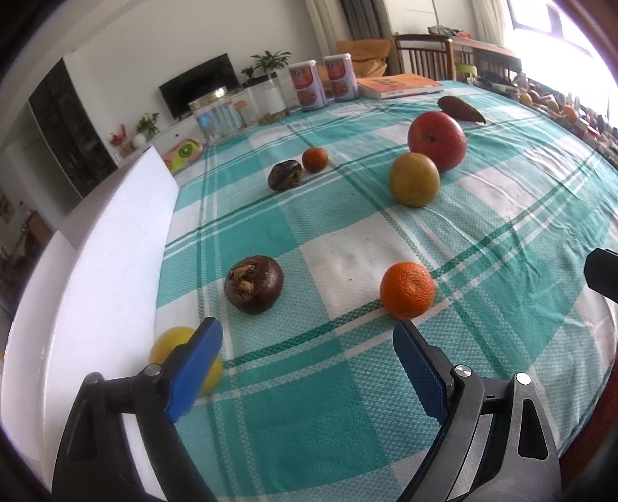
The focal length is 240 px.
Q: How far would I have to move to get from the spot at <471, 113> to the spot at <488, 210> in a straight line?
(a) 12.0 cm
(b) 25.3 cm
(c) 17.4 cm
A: (b)
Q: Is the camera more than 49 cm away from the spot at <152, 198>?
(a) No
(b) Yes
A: (a)
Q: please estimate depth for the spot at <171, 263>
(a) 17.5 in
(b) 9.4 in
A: (b)
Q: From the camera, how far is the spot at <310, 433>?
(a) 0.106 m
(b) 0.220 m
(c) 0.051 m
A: (a)
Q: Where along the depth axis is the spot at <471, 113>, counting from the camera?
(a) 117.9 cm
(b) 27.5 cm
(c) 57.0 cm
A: (b)
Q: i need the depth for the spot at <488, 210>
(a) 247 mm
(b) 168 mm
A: (b)
